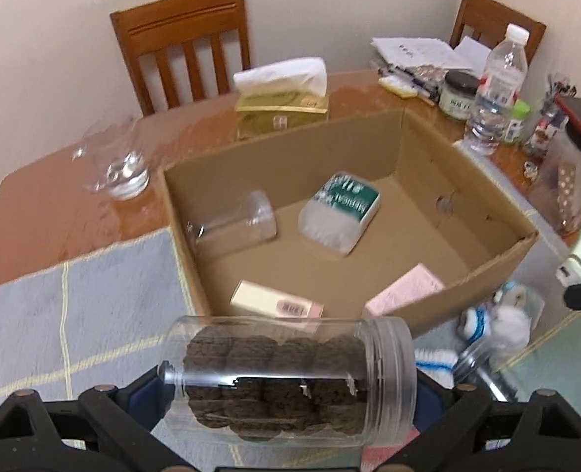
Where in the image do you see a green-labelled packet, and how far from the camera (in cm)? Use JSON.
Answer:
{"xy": [343, 205], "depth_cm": 38.5}

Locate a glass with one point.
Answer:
(118, 164)

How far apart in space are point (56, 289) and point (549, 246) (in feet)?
2.048

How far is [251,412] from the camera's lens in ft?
0.352

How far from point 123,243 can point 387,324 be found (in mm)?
377

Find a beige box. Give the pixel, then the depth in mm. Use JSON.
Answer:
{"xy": [276, 303], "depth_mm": 309}

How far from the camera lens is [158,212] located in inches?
17.68

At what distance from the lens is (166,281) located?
0.374m

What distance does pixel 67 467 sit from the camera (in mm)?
49

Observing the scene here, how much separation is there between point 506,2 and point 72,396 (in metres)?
1.584

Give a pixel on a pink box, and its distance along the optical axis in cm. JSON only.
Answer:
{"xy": [405, 288], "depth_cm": 33.1}

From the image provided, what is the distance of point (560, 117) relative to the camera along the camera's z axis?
45.7cm

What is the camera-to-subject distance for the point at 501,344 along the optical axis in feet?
0.896

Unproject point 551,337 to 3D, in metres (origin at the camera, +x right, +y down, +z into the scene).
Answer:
(0.288, 0.103, 0.320)

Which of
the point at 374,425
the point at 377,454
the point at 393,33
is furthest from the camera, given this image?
the point at 393,33

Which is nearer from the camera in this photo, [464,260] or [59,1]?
[464,260]

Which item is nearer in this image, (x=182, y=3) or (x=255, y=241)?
(x=255, y=241)

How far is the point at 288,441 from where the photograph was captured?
11.0cm

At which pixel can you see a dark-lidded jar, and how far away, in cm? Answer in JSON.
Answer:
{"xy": [460, 95], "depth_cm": 54.8}

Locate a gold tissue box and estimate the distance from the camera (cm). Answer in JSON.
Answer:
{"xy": [281, 100], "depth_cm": 50.7}

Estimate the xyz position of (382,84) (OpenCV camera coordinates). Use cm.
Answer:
(17.9, -30.1, 66.8)

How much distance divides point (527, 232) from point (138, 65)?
3.330ft

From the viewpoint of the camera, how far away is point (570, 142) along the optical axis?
1.181ft
